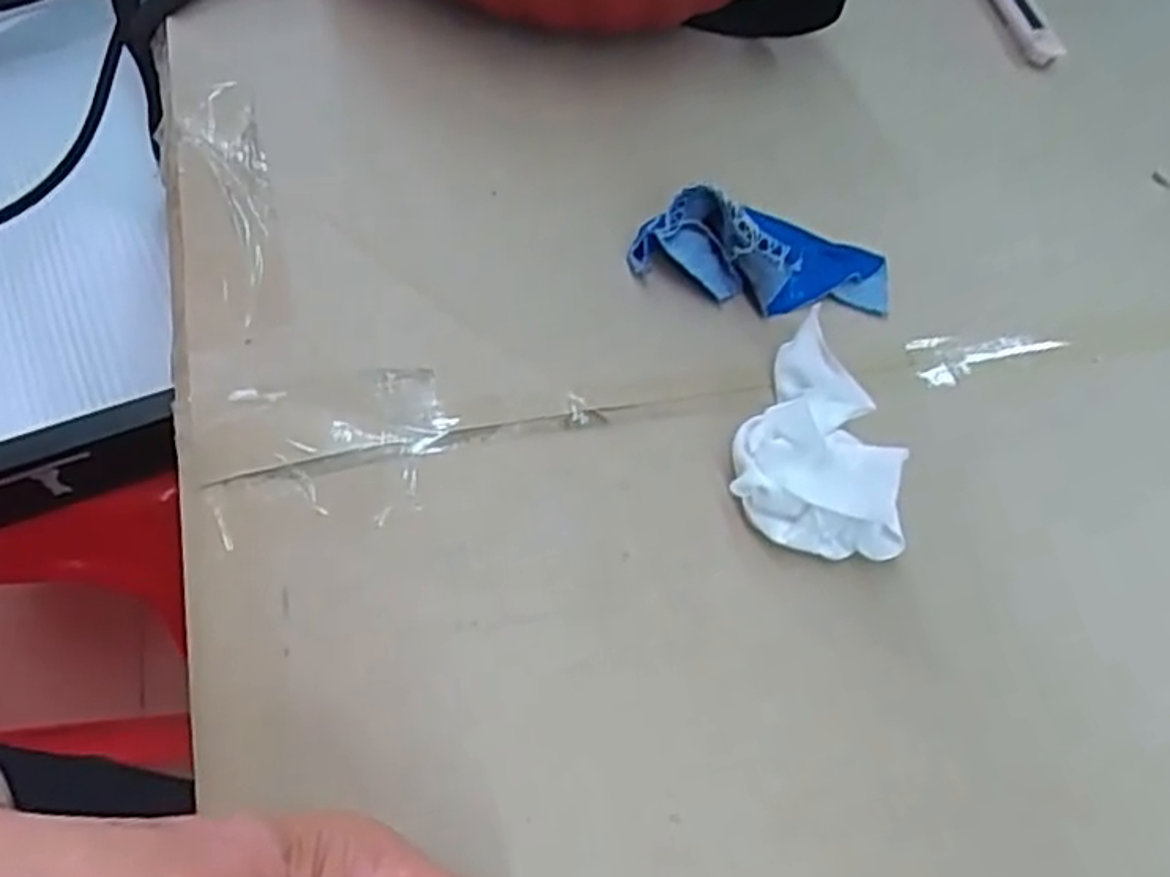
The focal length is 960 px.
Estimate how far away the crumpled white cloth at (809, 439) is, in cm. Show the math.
Endpoints: (817, 306), (817, 557)
Real size ~ 7.5 cm
Apparent size = 557 - 306 = 251 px
Depth = focal length * real size / apparent size = 960 * 7.5 / 251 = 28.7 cm
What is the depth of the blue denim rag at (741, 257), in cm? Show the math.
Endpoints: (639, 228), (888, 311)
Real size ~ 9.2 cm
Apparent size = sqrt((888 - 639)**2 + (311 - 228)**2) = 262 px
Depth = focal length * real size / apparent size = 960 * 9.2 / 262 = 33.7 cm
